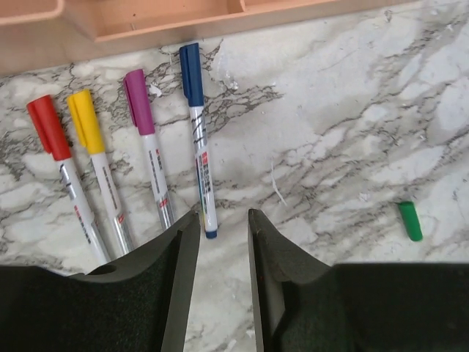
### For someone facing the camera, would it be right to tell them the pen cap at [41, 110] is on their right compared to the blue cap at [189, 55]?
yes

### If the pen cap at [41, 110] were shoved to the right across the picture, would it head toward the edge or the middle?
the middle

